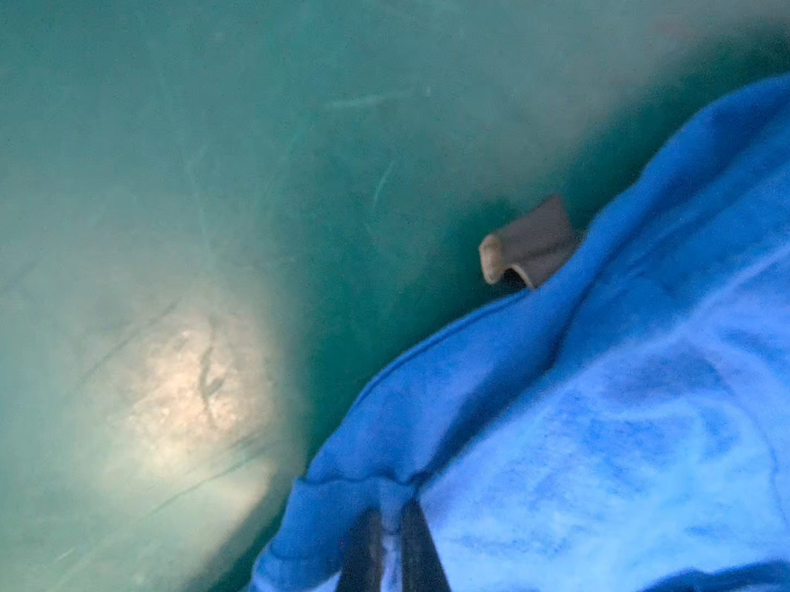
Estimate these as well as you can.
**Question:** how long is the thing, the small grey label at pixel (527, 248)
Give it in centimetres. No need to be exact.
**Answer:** roughly 2 centimetres

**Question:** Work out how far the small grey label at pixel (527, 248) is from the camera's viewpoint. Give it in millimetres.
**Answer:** roughly 77 millimetres

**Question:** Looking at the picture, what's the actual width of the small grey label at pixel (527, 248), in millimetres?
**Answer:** roughly 14 millimetres

